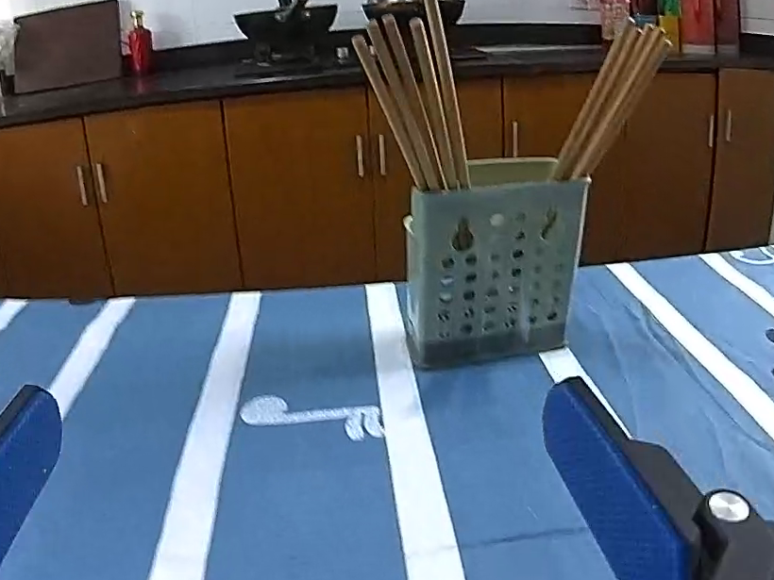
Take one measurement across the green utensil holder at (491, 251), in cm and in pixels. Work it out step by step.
Real span ≈ 15.5 cm
Edge pixels: (496, 160), (498, 357)
Span in pixels = √((498 − 496)² + (357 − 160)²) = 197 px
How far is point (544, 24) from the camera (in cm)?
200.4
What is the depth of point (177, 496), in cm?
31.9
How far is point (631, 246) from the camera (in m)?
1.68
